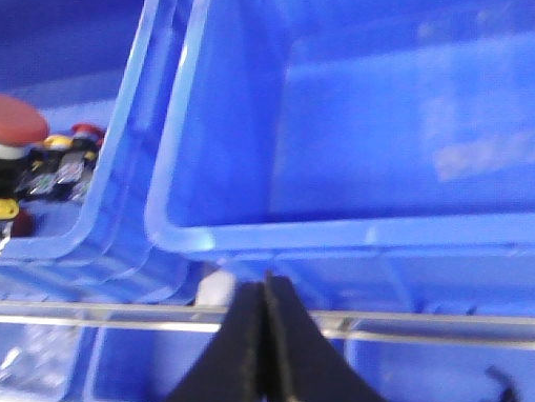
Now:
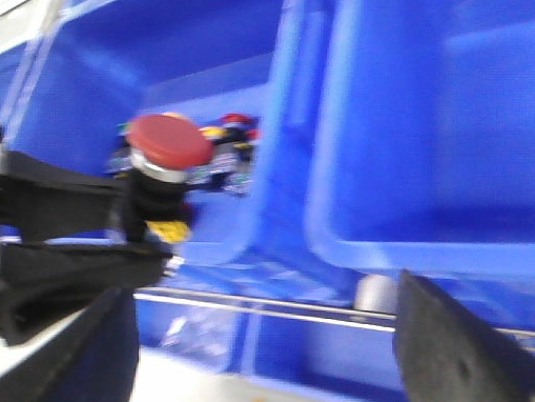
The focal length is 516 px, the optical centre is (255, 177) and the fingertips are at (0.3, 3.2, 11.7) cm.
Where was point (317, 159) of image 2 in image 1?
[159, 154]
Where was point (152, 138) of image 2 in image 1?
out of view
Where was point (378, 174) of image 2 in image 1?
[217, 177]
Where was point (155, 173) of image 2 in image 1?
out of view
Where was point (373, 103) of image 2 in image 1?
[215, 110]
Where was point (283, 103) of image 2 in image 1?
[129, 106]
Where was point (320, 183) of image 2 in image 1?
[160, 176]
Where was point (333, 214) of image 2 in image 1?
[171, 205]
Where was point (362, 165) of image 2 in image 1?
[202, 167]
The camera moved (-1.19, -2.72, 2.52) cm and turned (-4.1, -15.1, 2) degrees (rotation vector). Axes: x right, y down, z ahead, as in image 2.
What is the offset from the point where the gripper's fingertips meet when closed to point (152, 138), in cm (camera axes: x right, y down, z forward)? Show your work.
In image 1: out of view, so can't triangulate
Depth by eye ≈ 22.6 cm
Right of the camera = (x - centre x) × depth / focal length = (152 - 255) × 22.6 / 516 = -4.5 cm
Down from the camera = (y - centre y) × depth / focal length = (138 - 177) × 22.6 / 516 = -1.7 cm
From the fingertips = (right, down, depth) - fingertips = (-4.5, -1.7, 22.6) - (0.3, 3.2, 11.7) = (-4.8, -4.9, 10.9) cm
Between the fingers? no
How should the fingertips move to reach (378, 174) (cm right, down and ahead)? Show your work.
In image 1: (217, 177)
Lens distortion: small
With the camera's turn undone = (217, 177) rotated by (4.1, 15.1, -2) degrees = (354, 138)
Shift in y = 138 - 174 = -36 px
Pixels from centre = 138 - 177 = -39 px
Depth = (focal length × move down - pixels from centre × move ahead) / shift = (516 × (-2.72) - (-39) × 2.52) / (-36) = (-1403.52 - (-98.28)) / (-36) = -1305.24 / (-36) = 36.3 cm
Right of the camera = (x - centre x) × depth / focal length = (378 - 255) × 36.3 / 516 = 8.7 cm
Down from the camera = (y - centre y) × depth / focal length = (174 - 177) × 36.3 / 516 = -0.2 cm
From the fingertips = (right, down, depth) - fingertips = (8.7, -0.2, 36.3) - (0.3, 3.2, 11.7) = (8.4, -3.4, 24.6) cm
Between the fingers? no
